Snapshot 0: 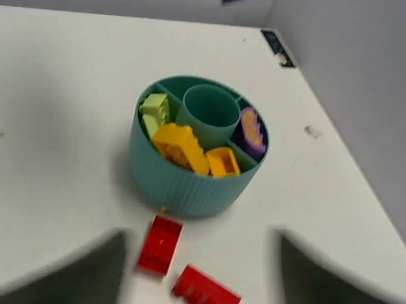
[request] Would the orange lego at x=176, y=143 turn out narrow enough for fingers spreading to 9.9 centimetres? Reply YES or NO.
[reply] YES.
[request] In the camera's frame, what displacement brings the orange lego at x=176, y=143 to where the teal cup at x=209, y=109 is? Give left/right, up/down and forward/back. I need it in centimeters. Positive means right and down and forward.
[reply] +2.8, -5.0, +8.8
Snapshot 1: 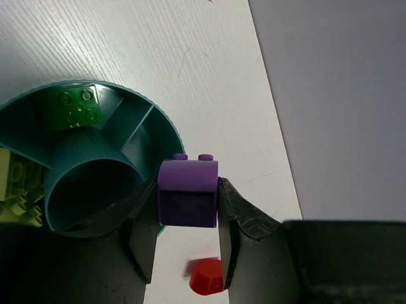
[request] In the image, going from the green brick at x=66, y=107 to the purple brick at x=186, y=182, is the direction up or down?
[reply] down
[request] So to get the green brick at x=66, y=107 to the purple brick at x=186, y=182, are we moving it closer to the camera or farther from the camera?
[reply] closer
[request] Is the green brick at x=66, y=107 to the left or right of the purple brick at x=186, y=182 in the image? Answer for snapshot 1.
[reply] left
